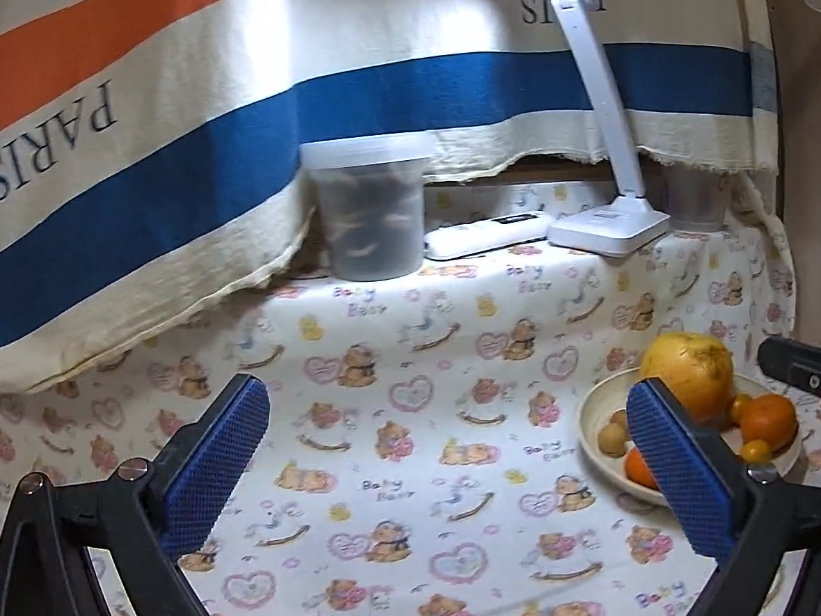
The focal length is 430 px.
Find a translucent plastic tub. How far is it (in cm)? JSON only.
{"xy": [367, 180], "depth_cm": 29.4}
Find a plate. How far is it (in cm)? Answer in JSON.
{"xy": [607, 397], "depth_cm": 35.2}
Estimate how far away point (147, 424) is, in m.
0.266
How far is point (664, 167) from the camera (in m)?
0.421
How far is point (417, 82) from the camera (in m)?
0.343
